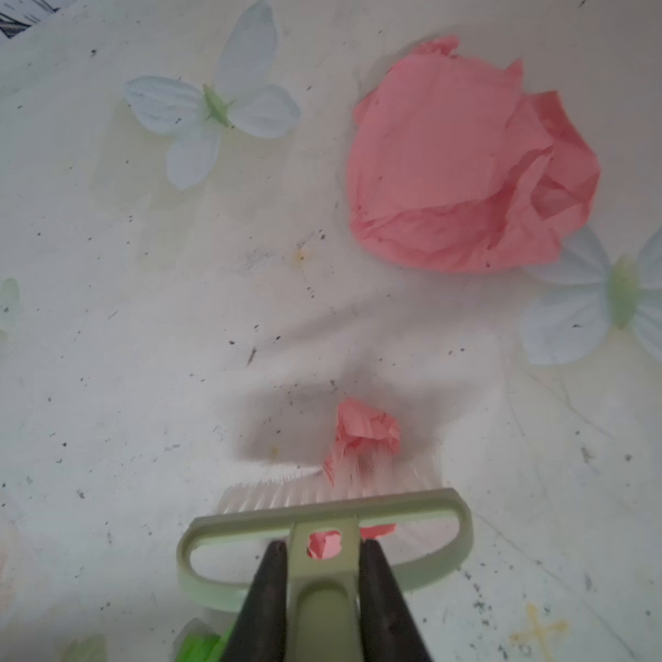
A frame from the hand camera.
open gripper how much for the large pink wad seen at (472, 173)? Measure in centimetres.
approx. 11.3 cm
